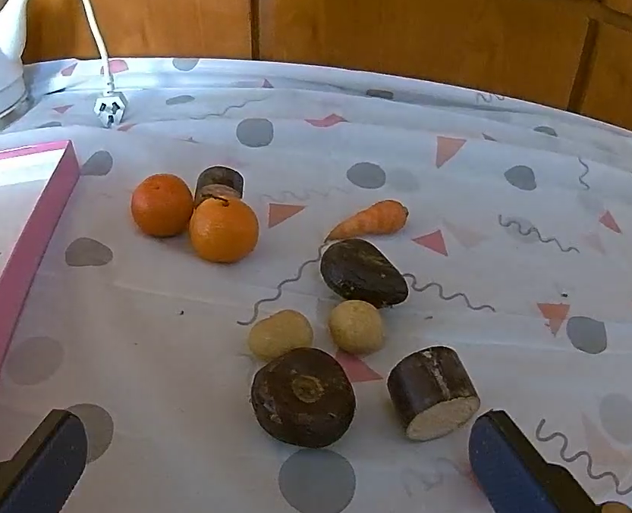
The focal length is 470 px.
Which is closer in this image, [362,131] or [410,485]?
[410,485]

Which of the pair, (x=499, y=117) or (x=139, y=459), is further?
(x=499, y=117)

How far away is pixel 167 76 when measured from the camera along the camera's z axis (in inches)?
18.86

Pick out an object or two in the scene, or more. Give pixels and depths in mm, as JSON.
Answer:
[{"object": "shallow pink-edged box", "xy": [37, 231], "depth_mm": 246}, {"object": "small carrot", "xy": [367, 220], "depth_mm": 299}]

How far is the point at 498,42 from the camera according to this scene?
0.46 meters

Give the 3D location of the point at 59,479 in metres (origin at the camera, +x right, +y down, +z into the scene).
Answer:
(-0.056, 0.049, 0.083)

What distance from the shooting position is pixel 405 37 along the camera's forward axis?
1.546ft

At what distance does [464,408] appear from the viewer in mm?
179

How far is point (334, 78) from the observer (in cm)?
48.9

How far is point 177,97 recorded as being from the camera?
1.532 feet

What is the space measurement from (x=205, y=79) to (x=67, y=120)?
6.17 inches

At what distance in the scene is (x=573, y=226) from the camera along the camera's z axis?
1.104 feet

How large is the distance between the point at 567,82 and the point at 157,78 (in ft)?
1.56

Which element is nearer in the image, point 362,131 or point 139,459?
point 139,459

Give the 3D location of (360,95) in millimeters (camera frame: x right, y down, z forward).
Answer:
(51, -178, 496)

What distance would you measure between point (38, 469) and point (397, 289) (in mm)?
191

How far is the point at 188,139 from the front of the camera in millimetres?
380

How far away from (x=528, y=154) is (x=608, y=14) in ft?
0.82
